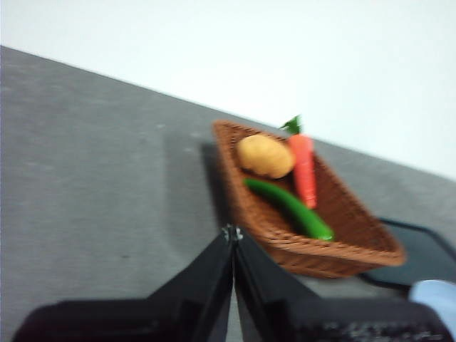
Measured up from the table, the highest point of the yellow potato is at 6.6 cm.
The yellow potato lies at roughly 47.4 cm from the camera.
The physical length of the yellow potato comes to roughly 9.2 cm.
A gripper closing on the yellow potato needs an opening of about 5.8 cm.
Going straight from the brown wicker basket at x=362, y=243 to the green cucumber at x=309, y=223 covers 7.0 cm.
